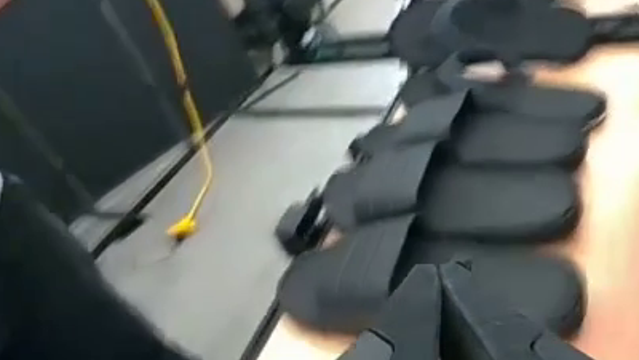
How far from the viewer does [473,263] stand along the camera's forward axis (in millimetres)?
468

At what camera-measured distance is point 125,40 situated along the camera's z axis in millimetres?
2428

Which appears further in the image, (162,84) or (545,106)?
(162,84)

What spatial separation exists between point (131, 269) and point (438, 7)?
1754 mm

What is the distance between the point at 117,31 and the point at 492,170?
2.23 metres

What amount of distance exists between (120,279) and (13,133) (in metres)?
0.73

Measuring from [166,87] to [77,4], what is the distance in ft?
1.67

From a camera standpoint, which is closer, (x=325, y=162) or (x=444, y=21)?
(x=444, y=21)

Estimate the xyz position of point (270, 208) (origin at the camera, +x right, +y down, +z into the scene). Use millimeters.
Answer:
(-185, 115, 2075)

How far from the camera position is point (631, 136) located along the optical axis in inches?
21.25

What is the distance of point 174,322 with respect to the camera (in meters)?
1.78

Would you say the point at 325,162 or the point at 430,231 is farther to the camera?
the point at 325,162

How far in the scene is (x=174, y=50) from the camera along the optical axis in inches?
102.15

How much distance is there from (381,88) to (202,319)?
1.39 metres

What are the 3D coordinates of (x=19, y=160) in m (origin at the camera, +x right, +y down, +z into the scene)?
(-1.207, -0.076, 2.249)

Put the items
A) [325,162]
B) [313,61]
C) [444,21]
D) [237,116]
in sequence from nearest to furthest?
[444,21] < [313,61] < [325,162] < [237,116]

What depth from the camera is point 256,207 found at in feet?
6.96

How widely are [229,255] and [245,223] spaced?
167 millimetres

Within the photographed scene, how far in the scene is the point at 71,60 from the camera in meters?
2.29

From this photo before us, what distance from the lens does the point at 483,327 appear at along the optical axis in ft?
0.23

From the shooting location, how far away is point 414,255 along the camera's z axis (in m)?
0.50

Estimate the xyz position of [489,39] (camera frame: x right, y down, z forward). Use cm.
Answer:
(23.4, -19.3, 68.7)

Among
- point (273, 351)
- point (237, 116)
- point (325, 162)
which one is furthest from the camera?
point (237, 116)
